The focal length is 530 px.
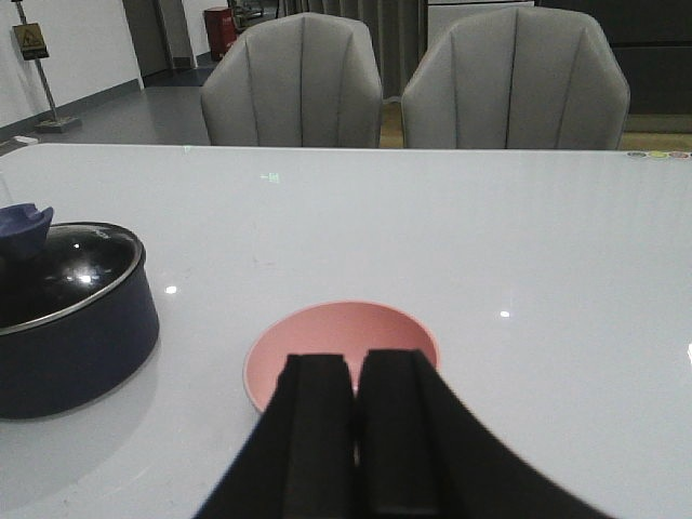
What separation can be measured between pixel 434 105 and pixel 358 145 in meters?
0.20

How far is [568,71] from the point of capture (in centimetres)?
115.6

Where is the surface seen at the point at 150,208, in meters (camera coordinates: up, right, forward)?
(0.056, -0.279, 0.776)

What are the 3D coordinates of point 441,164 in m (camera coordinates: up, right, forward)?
(0.129, 0.155, 0.836)

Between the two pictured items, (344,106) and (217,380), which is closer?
(217,380)

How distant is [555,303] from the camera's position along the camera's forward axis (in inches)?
19.90

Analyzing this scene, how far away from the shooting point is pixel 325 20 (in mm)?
1351

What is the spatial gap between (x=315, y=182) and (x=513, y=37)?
694 millimetres

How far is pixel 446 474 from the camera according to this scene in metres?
0.08

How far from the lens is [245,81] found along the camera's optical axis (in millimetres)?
1369

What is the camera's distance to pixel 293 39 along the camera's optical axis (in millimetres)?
1366

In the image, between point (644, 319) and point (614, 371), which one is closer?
point (614, 371)

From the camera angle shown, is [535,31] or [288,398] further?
[535,31]

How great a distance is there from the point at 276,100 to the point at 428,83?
16.33 inches

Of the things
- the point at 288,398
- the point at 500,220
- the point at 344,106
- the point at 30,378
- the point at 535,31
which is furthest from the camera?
the point at 344,106

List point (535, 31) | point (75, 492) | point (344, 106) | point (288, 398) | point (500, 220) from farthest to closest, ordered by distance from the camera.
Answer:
1. point (344, 106)
2. point (535, 31)
3. point (500, 220)
4. point (75, 492)
5. point (288, 398)

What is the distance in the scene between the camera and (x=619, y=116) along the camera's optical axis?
42.26 inches

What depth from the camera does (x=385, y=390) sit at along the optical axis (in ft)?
0.33

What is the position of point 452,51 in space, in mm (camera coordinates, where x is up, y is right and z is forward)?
(446, 249, 1220)

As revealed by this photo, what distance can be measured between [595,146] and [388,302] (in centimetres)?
80.7

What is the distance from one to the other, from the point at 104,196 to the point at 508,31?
0.93 m

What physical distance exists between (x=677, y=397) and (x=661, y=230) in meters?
0.27

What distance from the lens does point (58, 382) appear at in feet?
1.34
